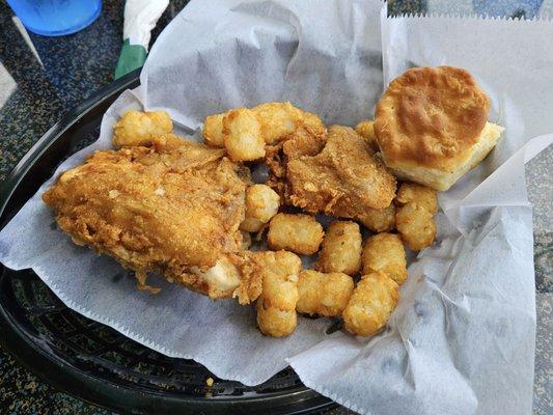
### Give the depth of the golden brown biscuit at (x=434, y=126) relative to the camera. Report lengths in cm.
50.1 cm

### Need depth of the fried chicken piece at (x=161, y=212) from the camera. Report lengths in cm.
48.0 cm

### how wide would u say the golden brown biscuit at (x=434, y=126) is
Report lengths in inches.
2.7 in

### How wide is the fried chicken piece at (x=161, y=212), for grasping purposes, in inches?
3.1 in

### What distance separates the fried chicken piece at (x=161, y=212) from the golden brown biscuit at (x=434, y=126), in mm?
161 mm

